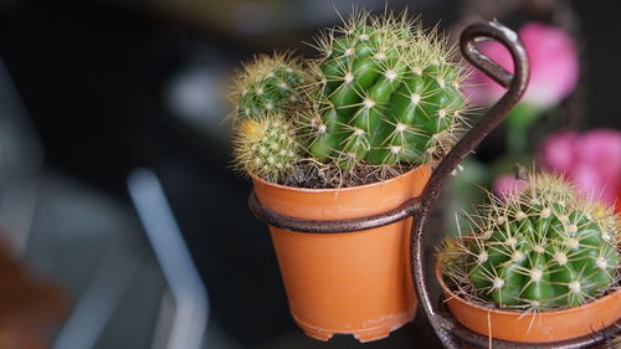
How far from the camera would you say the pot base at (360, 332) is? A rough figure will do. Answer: 40 centimetres.
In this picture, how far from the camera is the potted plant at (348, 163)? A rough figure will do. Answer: 37 centimetres.
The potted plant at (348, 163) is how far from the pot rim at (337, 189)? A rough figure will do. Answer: 1 centimetre.
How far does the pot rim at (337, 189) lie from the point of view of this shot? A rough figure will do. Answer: 37 centimetres.
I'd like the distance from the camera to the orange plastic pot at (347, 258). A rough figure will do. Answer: 39 centimetres.
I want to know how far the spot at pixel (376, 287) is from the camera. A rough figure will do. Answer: 39 centimetres.
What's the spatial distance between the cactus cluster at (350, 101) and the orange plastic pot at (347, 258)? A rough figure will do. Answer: 5 centimetres.
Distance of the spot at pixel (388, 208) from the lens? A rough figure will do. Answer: 38 centimetres.
